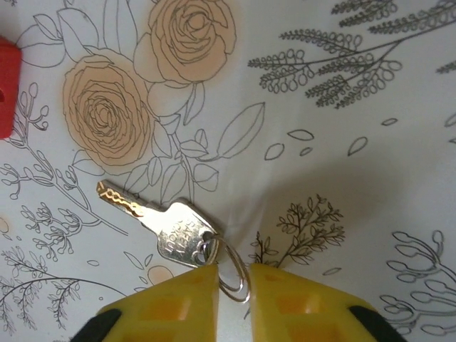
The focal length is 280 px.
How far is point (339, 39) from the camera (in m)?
0.07
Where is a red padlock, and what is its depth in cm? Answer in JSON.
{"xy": [13, 67], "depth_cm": 10.0}
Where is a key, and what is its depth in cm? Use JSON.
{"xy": [182, 231], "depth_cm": 9.8}
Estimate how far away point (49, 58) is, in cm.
9.7
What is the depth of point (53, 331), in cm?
15.5
